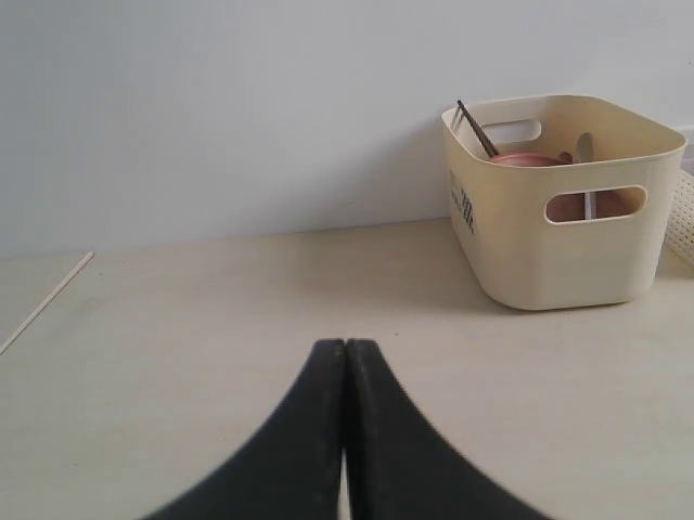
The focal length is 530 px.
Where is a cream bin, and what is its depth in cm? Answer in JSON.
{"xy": [558, 232], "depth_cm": 43.3}
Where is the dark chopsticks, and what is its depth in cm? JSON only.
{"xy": [476, 129], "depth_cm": 57.8}
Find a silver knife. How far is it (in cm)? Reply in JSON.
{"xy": [586, 147], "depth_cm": 58.1}
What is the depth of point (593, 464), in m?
0.33
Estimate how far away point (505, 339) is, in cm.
44.9
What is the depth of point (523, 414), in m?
0.37
